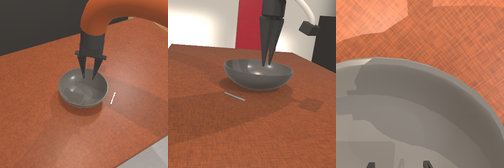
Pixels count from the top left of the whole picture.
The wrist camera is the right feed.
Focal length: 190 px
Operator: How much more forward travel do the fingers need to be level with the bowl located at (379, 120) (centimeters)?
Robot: About 6.2 cm.
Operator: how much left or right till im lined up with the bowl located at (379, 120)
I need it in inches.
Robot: Left by 0.7 in.
